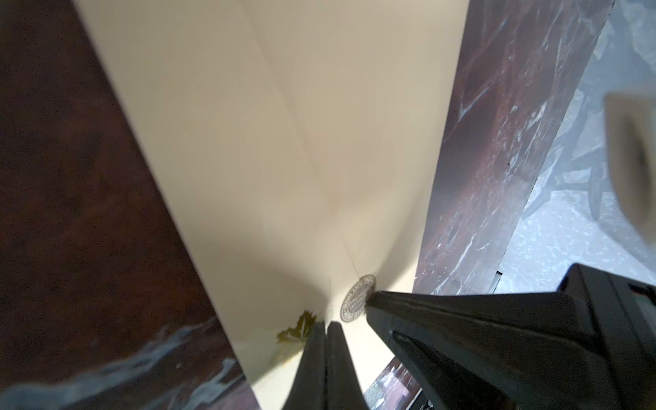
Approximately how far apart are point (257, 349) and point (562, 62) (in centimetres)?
33.6

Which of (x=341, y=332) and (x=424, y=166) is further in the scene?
(x=424, y=166)

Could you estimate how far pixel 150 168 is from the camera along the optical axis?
4.2 centimetres

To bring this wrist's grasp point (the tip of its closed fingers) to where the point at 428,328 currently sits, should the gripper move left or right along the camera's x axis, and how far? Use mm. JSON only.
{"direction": "right", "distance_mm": 42}

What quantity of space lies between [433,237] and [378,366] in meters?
0.10

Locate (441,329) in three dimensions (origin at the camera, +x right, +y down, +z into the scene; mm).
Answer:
(46, 46, 91)

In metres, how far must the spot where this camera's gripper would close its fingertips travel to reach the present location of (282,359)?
0.02

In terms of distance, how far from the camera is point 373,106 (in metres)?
0.07

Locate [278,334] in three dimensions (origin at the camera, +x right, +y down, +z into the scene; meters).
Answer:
(-0.017, 0.044, 0.083)

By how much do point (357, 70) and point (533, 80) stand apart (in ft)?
0.64

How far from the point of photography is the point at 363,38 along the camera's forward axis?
6.2 cm

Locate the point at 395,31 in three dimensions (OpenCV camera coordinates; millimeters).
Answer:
(20, -48, 68)

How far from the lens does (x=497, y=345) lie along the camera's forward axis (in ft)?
0.26

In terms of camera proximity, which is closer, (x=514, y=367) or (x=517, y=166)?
(x=514, y=367)

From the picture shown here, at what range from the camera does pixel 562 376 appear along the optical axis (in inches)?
2.61

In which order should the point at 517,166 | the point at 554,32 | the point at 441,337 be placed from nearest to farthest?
the point at 441,337 < the point at 554,32 < the point at 517,166

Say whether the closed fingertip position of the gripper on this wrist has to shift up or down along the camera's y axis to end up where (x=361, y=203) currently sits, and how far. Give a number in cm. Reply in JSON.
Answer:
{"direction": "up", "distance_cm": 5.1}

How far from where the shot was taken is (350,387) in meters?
0.06

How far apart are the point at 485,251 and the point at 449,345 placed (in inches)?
10.80

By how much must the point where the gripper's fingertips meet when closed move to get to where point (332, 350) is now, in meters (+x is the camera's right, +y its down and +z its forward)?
(0.002, -0.005, -0.018)

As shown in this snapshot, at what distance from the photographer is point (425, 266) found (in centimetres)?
16.6

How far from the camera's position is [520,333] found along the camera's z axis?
80 mm

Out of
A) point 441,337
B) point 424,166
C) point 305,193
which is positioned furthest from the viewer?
point 424,166

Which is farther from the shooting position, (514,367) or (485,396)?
(485,396)

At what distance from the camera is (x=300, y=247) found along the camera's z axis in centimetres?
7.4

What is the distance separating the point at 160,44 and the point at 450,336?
114mm

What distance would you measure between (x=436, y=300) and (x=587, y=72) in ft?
1.68
